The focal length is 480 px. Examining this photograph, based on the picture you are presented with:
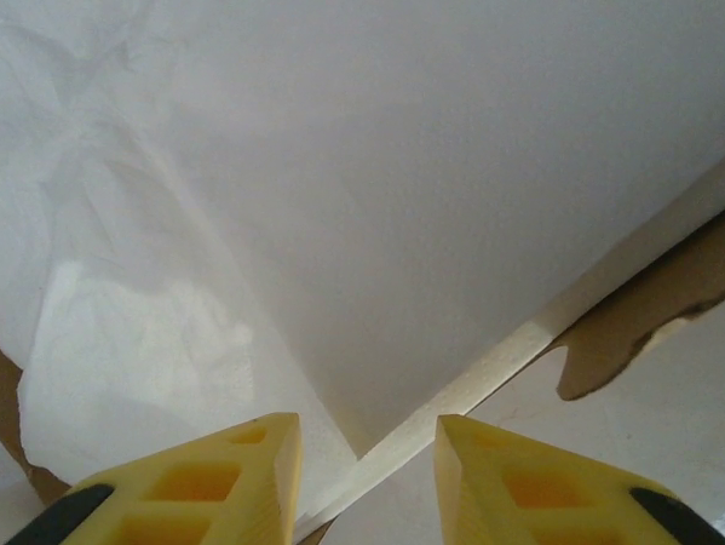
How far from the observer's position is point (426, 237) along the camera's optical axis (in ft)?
0.261

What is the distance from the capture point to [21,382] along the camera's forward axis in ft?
0.483

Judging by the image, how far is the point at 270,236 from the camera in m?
0.095

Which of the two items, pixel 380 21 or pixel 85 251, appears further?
pixel 85 251

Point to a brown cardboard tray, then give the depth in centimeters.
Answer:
(655,303), 6.0 centimeters

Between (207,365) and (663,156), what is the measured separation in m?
0.100

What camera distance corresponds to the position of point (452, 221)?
77 millimetres

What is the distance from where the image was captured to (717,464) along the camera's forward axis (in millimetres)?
104

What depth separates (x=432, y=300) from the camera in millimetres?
82

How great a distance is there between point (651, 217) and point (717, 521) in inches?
3.43

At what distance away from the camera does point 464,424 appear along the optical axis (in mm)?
85

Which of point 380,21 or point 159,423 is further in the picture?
point 159,423

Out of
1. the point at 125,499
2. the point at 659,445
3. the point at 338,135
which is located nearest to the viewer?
the point at 125,499

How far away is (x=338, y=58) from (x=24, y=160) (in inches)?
3.67

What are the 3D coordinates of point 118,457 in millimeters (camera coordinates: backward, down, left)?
(-135, 53, 70)

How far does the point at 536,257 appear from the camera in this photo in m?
0.071

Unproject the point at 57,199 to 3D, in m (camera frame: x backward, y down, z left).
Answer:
(-0.119, -0.019, 0.077)

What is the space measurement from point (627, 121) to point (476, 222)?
0.080 ft
